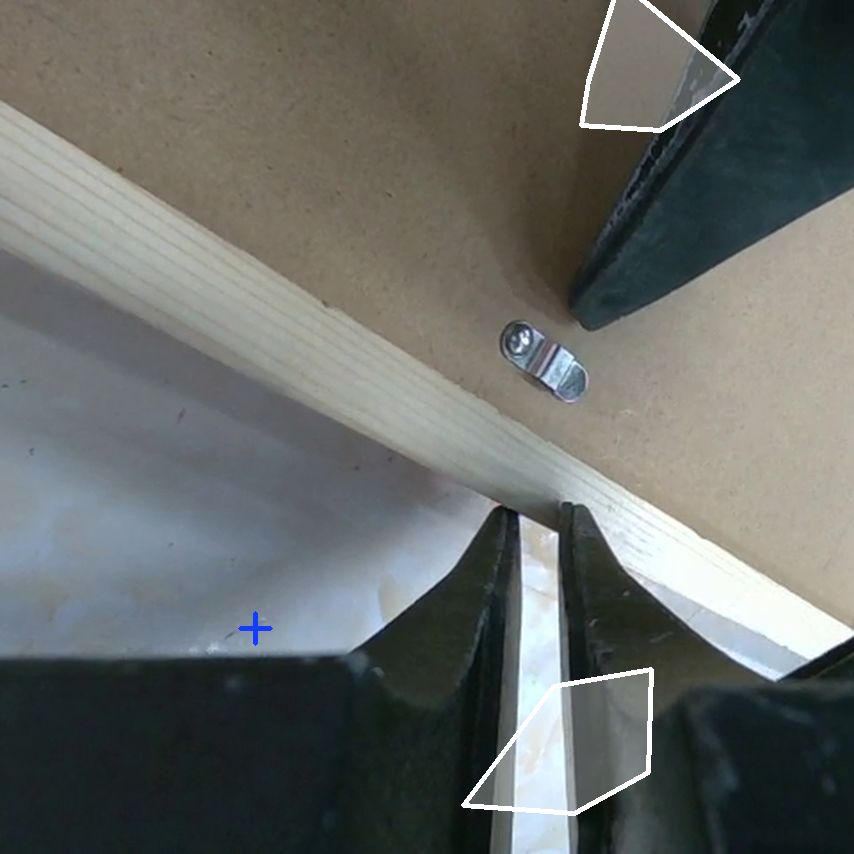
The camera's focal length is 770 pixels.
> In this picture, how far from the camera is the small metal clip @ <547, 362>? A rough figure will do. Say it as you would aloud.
Fifteen centimetres
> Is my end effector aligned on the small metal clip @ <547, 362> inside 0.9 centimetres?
Nope
